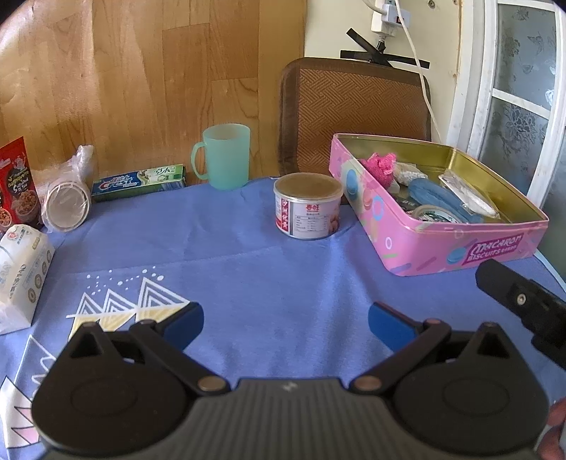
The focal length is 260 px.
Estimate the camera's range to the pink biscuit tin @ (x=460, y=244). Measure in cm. 23.8
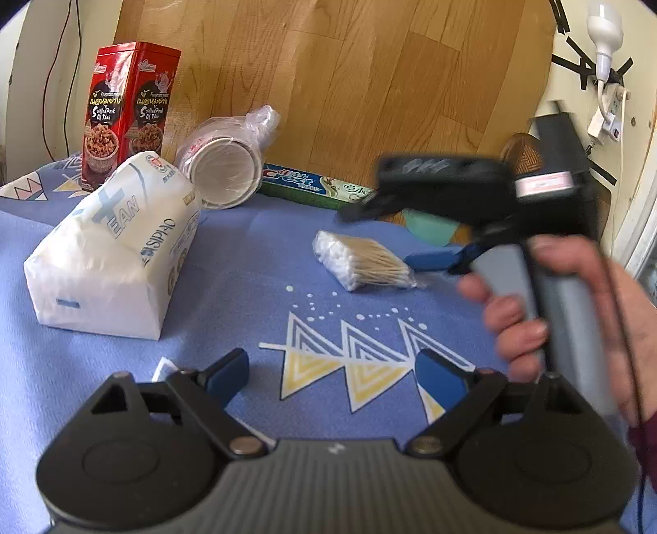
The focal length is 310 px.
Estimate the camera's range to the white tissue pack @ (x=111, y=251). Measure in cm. 11.5
